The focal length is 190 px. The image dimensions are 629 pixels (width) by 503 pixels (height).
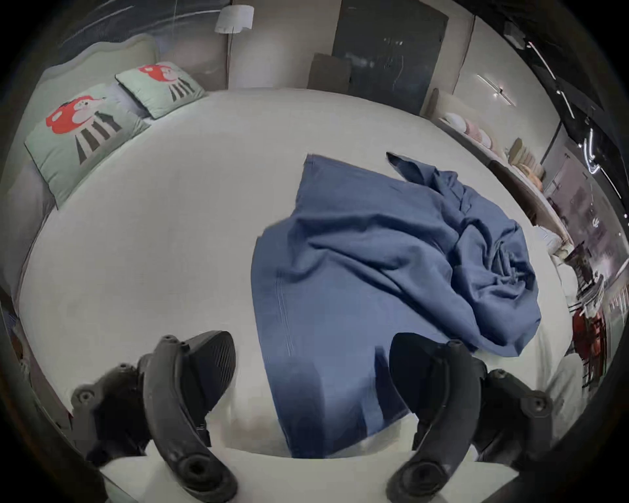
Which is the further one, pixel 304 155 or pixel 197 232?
pixel 304 155

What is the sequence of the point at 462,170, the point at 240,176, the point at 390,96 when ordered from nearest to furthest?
the point at 240,176, the point at 462,170, the point at 390,96

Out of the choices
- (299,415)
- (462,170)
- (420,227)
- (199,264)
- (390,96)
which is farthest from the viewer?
(390,96)

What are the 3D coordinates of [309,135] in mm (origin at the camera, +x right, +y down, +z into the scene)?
(-11, -222, 315)

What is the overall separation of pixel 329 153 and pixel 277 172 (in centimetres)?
10.4

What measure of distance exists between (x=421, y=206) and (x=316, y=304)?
0.546ft

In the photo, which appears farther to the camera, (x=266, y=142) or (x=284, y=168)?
(x=266, y=142)

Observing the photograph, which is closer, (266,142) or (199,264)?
(199,264)

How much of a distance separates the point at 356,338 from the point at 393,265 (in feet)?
0.23

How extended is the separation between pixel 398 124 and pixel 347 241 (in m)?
0.65

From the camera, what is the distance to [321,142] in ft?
0.98

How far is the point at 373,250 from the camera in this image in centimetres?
15.6

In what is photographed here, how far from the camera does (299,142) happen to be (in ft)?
0.94

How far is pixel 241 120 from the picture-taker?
0.35 m

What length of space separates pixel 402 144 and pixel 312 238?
1.318ft

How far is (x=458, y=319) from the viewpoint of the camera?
119 millimetres

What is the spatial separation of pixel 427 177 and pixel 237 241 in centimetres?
28.1

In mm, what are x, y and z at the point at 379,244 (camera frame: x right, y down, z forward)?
(57, -6, 158)

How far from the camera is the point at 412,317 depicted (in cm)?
13.2

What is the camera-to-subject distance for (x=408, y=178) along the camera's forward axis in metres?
0.26

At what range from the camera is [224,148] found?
0.26 metres

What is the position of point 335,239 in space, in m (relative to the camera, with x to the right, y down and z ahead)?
(0.018, -0.010, 0.163)

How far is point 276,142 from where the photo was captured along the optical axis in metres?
0.28
